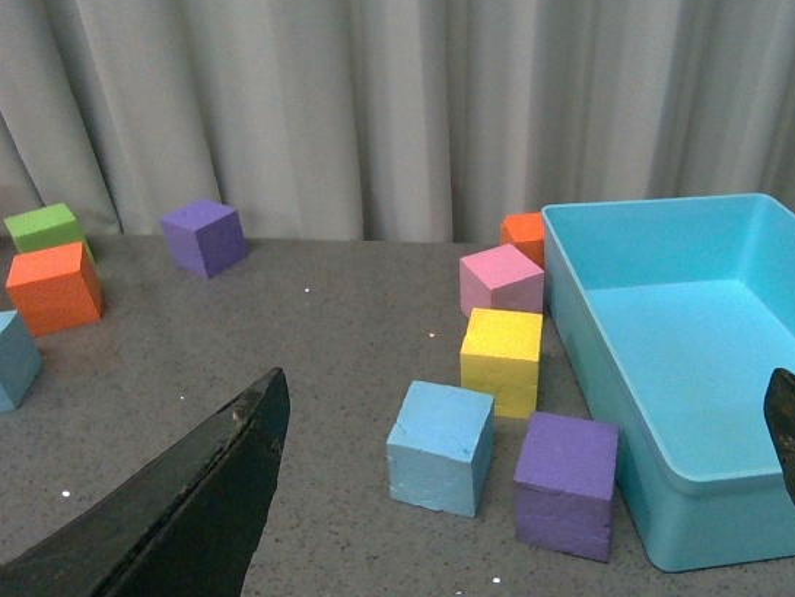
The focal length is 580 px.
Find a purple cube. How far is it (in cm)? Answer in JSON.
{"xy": [565, 473], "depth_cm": 35.0}
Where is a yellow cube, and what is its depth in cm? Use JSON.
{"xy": [501, 352], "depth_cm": 44.1}
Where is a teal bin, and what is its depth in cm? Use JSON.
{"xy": [681, 298], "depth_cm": 61.1}
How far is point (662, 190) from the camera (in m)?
0.709
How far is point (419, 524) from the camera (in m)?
0.389
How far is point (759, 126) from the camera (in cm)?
62.8
